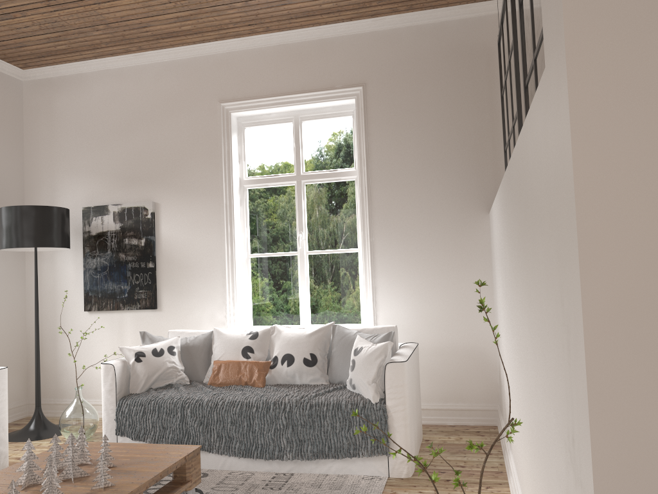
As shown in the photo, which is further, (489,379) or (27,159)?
(27,159)

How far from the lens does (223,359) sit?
12.6 feet

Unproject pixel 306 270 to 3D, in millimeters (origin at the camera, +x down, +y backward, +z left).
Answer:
(194, -4703, 183)

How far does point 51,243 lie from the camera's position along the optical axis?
4.37 meters

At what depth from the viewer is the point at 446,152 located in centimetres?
429

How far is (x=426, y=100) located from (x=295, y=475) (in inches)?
111

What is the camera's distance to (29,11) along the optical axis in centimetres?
405

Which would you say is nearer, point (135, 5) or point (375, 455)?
point (375, 455)

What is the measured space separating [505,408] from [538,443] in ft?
5.98

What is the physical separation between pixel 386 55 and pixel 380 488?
3.11 metres

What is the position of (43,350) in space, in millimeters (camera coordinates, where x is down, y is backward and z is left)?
(913, -5047, 2530)

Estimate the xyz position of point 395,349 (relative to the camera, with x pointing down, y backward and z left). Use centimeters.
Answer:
(68, -379, -44)

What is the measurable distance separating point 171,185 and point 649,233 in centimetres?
435

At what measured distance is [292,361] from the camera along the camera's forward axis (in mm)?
3682

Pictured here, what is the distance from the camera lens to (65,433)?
13.5 ft

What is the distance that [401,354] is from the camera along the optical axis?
11.1 ft

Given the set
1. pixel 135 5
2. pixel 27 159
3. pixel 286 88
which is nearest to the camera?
pixel 135 5

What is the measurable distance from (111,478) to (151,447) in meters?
0.53

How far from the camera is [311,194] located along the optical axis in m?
4.74

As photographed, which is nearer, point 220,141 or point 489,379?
point 489,379

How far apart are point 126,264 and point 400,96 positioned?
266 cm

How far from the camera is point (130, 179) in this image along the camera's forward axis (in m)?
4.91

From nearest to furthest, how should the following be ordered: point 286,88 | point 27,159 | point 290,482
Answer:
1. point 290,482
2. point 286,88
3. point 27,159
